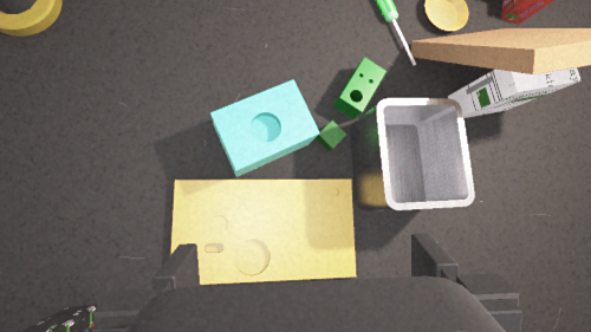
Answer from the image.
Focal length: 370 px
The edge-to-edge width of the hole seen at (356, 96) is 1.7 cm.
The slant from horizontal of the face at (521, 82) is 1°.
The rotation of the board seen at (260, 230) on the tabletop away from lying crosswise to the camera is 1°.
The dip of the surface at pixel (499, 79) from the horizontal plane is 90°.
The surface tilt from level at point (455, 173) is 90°.
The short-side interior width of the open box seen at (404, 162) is 8.9 cm.
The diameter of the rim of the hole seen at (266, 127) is 3.5 cm.
